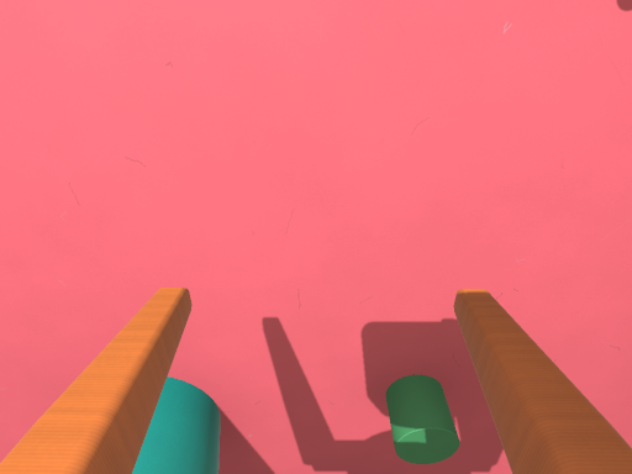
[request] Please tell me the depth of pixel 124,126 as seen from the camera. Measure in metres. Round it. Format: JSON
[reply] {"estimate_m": 0.13}
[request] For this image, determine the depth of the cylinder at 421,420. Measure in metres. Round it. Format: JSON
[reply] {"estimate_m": 0.17}
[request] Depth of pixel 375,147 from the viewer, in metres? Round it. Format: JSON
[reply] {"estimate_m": 0.13}
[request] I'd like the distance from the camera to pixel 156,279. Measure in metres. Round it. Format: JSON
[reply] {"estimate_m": 0.16}
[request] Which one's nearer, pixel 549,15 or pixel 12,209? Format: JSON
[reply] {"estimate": "pixel 549,15"}
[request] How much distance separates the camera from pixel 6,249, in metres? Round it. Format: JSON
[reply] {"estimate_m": 0.15}
